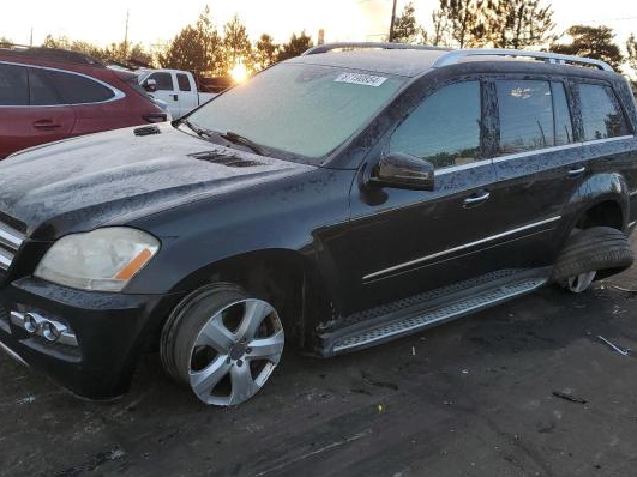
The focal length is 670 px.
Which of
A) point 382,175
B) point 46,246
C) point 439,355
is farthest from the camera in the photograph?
point 439,355

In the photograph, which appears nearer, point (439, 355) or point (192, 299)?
point (192, 299)

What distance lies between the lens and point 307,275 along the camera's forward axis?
3.22 metres

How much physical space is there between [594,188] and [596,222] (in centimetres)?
44

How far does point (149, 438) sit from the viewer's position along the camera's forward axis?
9.45 ft

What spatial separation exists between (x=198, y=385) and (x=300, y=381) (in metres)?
0.68

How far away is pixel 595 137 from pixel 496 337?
1.69m

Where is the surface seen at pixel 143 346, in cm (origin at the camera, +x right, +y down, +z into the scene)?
(-74, 46, 283)

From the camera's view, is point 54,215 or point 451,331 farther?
point 451,331

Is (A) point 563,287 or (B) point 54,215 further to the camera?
(A) point 563,287

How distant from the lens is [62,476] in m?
2.58

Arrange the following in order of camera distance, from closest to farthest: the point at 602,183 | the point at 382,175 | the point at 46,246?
1. the point at 46,246
2. the point at 382,175
3. the point at 602,183

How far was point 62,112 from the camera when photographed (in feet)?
19.8

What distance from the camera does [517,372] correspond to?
381 cm

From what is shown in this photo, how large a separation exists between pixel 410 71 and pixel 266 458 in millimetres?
2223

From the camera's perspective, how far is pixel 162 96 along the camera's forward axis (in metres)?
19.8

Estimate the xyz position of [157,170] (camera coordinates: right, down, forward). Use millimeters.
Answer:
(-779, -328, 3237)

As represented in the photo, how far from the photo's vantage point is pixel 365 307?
3520mm

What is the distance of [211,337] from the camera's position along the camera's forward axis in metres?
2.92

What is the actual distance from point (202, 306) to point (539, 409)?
5.89 ft

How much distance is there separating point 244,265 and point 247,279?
0.81 feet

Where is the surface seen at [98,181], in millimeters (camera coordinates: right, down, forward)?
(-1016, -264, 3090)

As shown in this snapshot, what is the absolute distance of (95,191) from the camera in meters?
2.96
